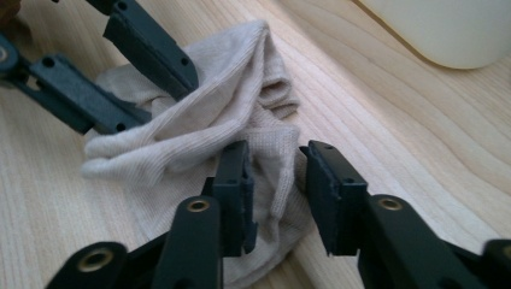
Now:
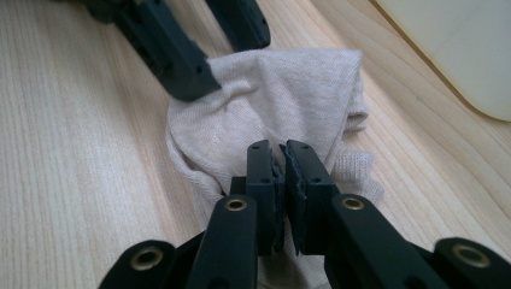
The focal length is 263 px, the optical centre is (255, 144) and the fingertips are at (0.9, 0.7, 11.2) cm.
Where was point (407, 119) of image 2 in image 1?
[358, 84]
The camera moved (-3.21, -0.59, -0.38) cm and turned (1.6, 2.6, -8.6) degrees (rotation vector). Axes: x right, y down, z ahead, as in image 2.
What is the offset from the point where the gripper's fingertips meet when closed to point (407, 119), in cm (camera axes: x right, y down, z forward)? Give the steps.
In image 1: (358, 84)
Lens distortion: small
With the camera's turn undone = (358, 84) rotated by (-1.6, -2.6, 8.6) degrees = (351, 107)
Parallax in x = 351 − 407 = -56 px
Pixels from centre = 351 − 255 = 96 px
Depth = (focal length × move right − pixels from centre × move ahead) ÷ parallax = (263 × (-3.21) − 96 × (-0.38)) ÷ (-56) = (-844.23 − (-36.48)) ÷ (-56) = -807.75 ÷ (-56) = 14.4 cm
Right of the camera = (x − centre x) × depth ÷ focal length = (407 − 255) × 14.4 ÷ 263 = 8.3 cm
Down from the camera = (y − centre y) × depth ÷ focal length = (119 − 144) × 14.4 ÷ 263 = -1.4 cm
Offset = (right, down, depth) − fingertips = (8.3, -1.4, 14.4) − (0.9, 0.7, 11.2) = (7.4, -2.1, 3.2) cm
Between the fingers? no
